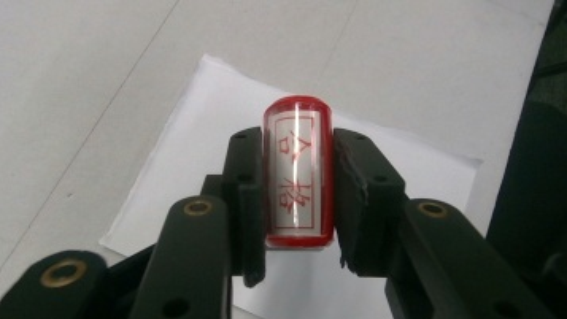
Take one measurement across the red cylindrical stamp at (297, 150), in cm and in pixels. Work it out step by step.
Real size ≈ 4.7 cm
Edges: (296, 95), (299, 246)
Apparent size = √((299 - 296)² + (246 - 95)²) = 151 px
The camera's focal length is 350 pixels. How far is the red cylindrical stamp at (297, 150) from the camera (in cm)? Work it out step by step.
Distance = focal length × real size / apparent size = 350 × 4.7 / 151 = 10.9 cm
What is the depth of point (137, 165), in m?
0.169
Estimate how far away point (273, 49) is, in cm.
18.9
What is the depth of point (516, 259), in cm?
26.1
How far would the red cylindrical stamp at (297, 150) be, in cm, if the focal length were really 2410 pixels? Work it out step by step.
Distance = focal length × real size / apparent size = 2410 × 4.7 / 151 = 75.0 cm
